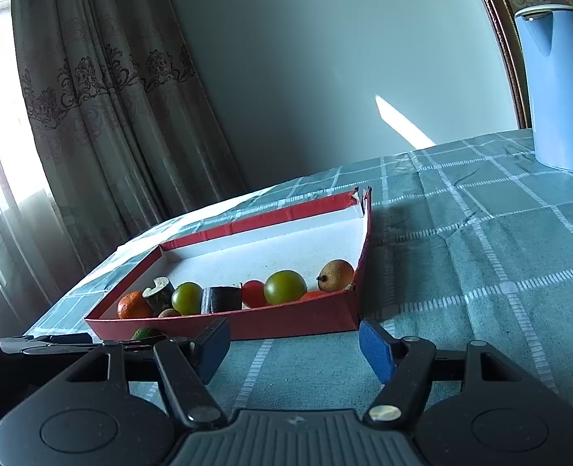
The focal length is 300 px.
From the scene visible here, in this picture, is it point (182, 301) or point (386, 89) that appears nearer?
point (182, 301)

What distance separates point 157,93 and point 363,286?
1296 millimetres

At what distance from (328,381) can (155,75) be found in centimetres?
138.8

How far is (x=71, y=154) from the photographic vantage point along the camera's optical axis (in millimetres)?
885

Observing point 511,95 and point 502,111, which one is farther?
point 502,111

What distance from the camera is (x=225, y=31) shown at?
1133 millimetres

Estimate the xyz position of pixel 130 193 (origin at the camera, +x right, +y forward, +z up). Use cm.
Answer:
(-54.2, 97.4, 14.3)

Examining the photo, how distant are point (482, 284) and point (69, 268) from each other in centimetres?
111.1

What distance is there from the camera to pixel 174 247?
0.45 meters

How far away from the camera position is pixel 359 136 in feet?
3.60

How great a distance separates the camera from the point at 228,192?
1439 mm

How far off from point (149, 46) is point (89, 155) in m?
0.60

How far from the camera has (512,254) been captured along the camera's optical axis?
19.6 cm

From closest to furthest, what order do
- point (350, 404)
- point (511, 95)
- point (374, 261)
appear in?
point (350, 404) → point (374, 261) → point (511, 95)

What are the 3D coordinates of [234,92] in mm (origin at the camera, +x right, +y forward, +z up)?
(-236, 1268, 627)

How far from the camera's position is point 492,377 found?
68 millimetres

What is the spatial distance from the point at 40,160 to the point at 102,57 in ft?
1.53

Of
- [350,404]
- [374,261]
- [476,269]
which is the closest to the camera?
[350,404]

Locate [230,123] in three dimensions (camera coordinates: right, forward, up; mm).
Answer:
(-258, 1350, 507)

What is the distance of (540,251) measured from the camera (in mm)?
181

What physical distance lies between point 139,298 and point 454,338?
30.0cm

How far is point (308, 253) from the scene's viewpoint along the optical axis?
0.33m

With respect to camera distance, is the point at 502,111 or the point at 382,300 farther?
the point at 502,111
